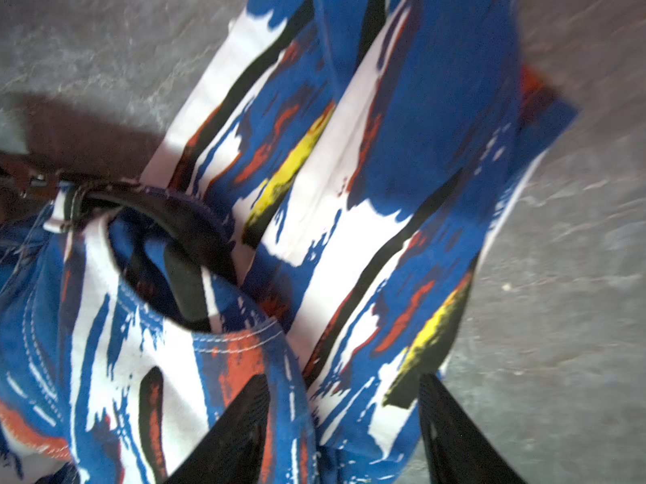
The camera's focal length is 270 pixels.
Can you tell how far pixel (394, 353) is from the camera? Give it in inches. 7.4in
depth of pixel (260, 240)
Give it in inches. 7.2in
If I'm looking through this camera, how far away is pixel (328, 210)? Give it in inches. 6.6in
